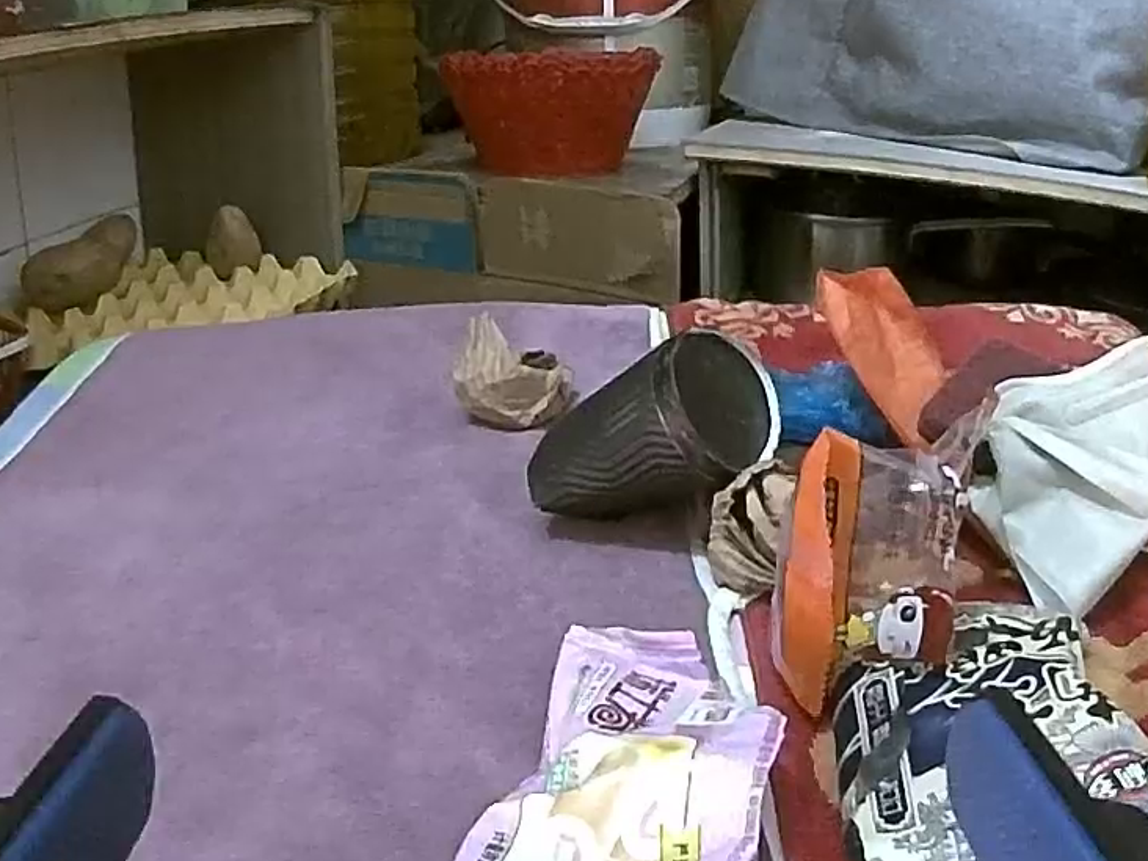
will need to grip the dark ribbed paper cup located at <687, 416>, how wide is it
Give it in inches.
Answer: 2.1 inches
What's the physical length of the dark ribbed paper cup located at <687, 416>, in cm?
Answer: 9.9 centimeters
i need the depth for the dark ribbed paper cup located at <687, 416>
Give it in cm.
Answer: 33.1 centimeters
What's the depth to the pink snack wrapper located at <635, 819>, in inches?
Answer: 8.1 inches
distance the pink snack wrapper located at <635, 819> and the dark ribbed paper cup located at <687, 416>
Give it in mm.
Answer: 159 millimeters
